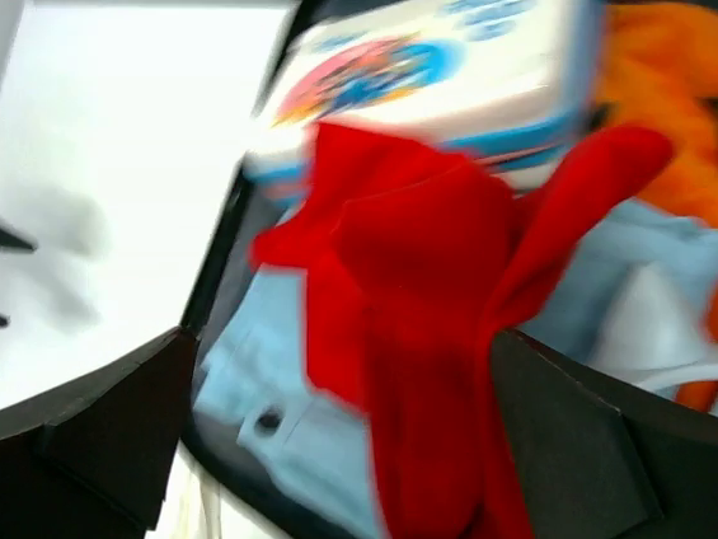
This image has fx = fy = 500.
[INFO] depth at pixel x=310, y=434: 34 cm.
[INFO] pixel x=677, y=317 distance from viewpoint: 22 cm.
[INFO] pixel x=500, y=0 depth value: 27 cm.
